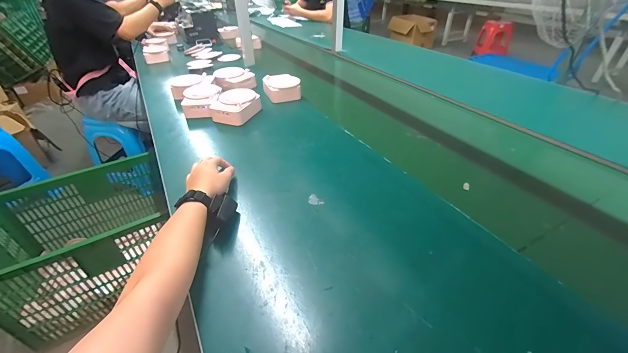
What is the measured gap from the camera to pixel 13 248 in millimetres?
1124

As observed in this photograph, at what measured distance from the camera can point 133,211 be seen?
141.8cm

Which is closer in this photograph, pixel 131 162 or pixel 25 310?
pixel 25 310

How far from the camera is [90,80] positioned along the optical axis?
1.41 m

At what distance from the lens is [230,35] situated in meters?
1.64

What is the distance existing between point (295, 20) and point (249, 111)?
1.76 metres

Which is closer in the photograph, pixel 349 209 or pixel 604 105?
pixel 349 209

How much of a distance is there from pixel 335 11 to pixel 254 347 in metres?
1.31

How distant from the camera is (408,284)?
1.269ft

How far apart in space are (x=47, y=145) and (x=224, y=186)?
2370 millimetres

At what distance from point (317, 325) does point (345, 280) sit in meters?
0.07

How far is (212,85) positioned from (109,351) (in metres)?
0.84

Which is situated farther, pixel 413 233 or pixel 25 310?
pixel 25 310

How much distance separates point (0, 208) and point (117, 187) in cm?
37.5

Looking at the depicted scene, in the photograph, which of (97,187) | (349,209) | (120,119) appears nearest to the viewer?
(349,209)

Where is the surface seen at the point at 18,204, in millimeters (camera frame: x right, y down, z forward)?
(-1186, 111, 1144)

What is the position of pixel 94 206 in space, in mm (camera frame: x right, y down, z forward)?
(-1005, 138, 1302)

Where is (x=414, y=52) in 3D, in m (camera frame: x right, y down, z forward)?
(0.482, -0.593, 1.365)

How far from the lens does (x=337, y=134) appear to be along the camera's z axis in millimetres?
717

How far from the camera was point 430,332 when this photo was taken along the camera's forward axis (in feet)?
1.11

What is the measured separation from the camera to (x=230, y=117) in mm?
767

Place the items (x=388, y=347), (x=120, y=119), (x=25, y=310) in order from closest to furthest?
1. (x=388, y=347)
2. (x=25, y=310)
3. (x=120, y=119)

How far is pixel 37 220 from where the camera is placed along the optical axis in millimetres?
1192
